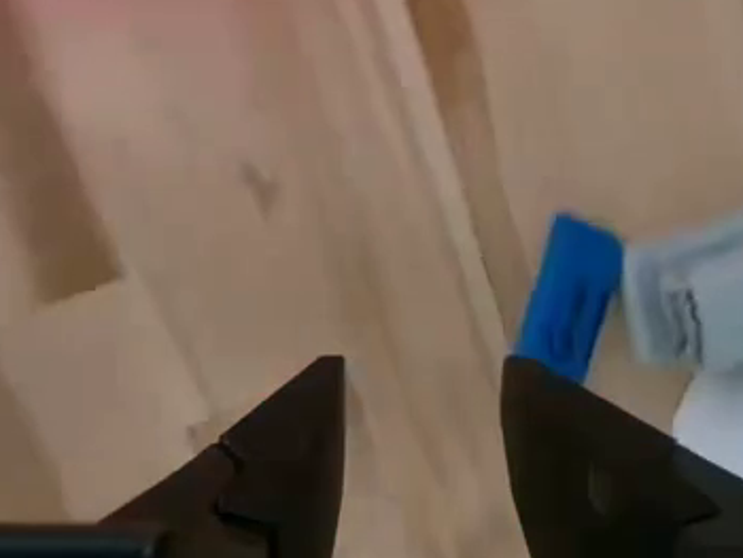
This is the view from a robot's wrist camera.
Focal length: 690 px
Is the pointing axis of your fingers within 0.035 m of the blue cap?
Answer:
Nope.
